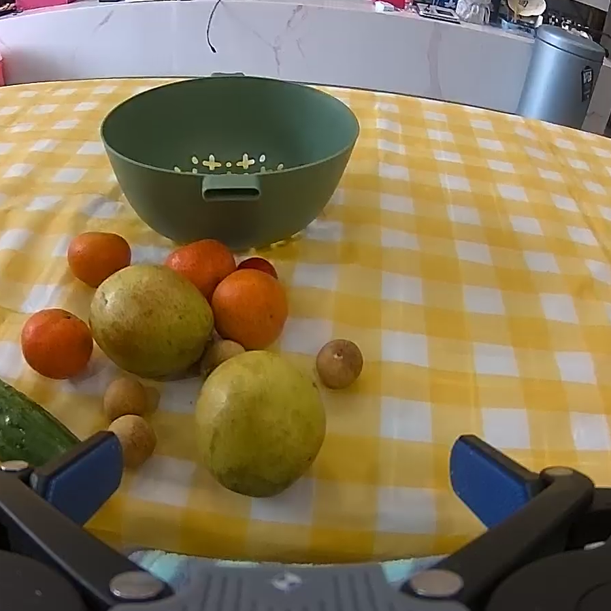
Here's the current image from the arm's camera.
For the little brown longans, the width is 27 millimeters.
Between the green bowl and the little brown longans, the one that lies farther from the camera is the green bowl.
